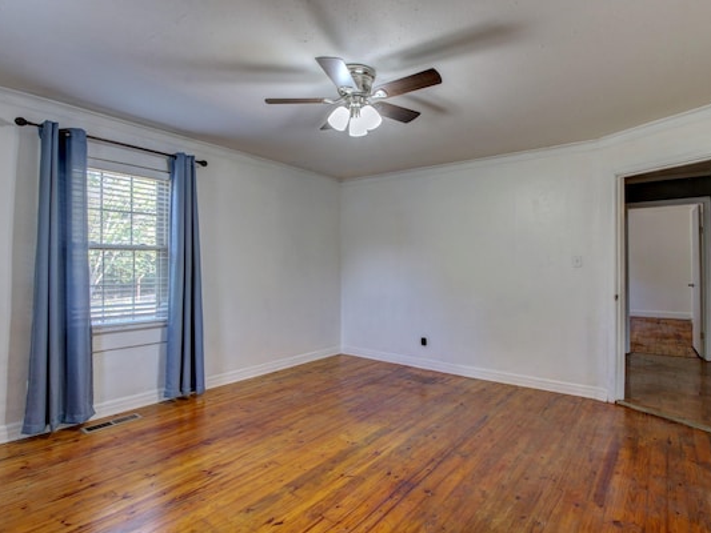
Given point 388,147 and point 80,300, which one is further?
point 388,147

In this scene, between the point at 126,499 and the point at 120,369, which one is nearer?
the point at 126,499

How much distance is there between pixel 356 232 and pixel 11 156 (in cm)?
358

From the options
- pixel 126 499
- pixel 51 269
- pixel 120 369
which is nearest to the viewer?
pixel 126 499

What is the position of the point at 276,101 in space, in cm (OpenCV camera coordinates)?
(-47, -99, 245)

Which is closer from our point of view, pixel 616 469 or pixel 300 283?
pixel 616 469

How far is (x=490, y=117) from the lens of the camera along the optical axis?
318 centimetres

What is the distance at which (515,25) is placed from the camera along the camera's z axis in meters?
1.96

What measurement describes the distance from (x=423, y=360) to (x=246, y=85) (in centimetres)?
354

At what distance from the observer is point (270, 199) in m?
4.72

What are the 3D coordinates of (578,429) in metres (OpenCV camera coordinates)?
(1.69, 1.24, 3.04)

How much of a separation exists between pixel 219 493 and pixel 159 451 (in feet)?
2.52

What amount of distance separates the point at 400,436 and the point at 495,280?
2115 millimetres

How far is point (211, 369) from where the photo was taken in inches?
164

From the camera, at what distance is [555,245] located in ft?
13.0

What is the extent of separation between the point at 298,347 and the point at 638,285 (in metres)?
8.18

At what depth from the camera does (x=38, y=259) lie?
9.66 ft

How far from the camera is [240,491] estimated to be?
2296mm

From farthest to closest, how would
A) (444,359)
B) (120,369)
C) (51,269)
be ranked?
(444,359) → (120,369) → (51,269)

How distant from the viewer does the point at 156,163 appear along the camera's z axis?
12.2 feet

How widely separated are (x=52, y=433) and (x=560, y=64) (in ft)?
13.8

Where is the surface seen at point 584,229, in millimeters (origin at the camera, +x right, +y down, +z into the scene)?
(2179, -349, 3791)

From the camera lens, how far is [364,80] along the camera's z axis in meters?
2.46
